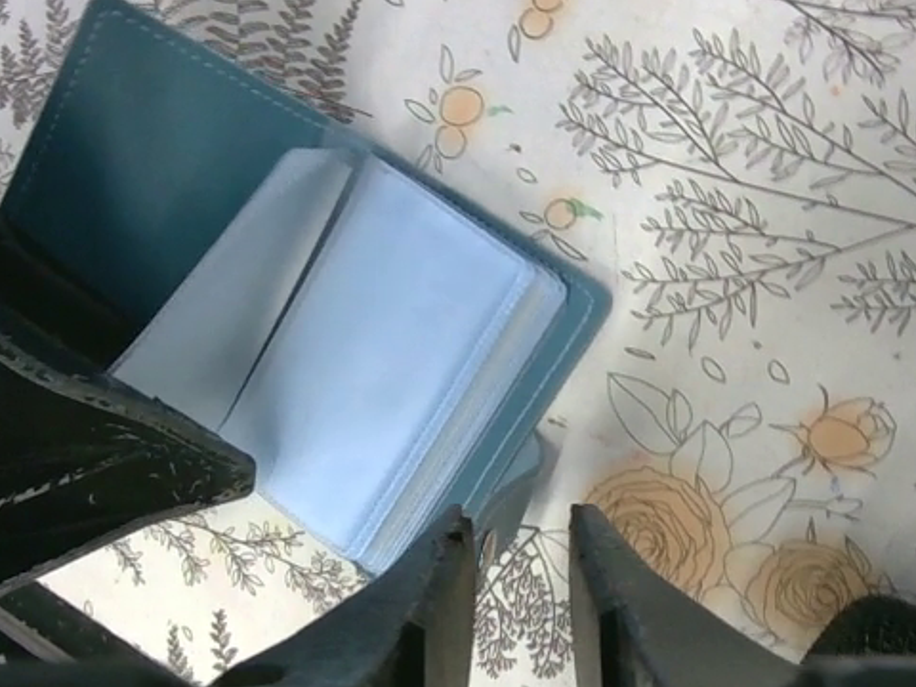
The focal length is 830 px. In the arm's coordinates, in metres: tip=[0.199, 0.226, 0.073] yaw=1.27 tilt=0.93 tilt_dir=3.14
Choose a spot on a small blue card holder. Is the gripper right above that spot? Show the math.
Small blue card holder: pixel (165, 134)
Going straight down, the gripper lands at: (620, 492)
Error right in the picture ≈ -0.097 m
Error up in the picture ≈ 0.088 m
Picture right, in the arm's axes = (cos(yaw), sin(yaw)) = (cos(1.27), sin(1.27)) = (0.296, 0.955)
Picture up, in the arm's axes = (-sin(yaw), cos(yaw)) = (-0.955, 0.296)
Move = error right · picture right + error up · picture up = -0.097 · (0.296, 0.955) + 0.088 · (-0.955, 0.296) = (-0.113, -0.067) m
Goal = tip + move = (0.199, 0.226) + (-0.113, -0.067) = (0.086, 0.159) m
Length of the move = √((-0.113)² + (-0.067)²) = 0.131 m
Lined up (within 0.02 m)? 0.131 ≥ 0.02, so no
